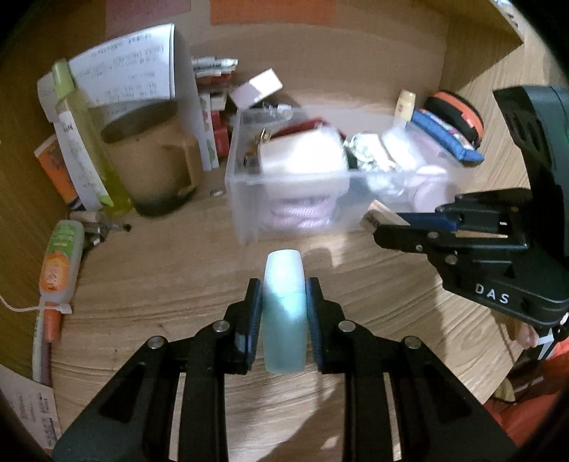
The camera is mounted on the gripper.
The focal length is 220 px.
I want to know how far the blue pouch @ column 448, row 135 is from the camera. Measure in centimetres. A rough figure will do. 30 centimetres or so.
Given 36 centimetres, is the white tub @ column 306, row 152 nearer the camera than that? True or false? True.
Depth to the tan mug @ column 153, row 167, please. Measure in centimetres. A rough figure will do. It's about 18 centimetres away.
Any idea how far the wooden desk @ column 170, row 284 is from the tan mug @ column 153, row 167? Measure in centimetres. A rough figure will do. Just about 11 centimetres.
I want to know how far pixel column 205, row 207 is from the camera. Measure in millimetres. Roughly 237 millimetres.
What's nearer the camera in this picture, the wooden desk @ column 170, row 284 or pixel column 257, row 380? It looks like pixel column 257, row 380 is nearer.
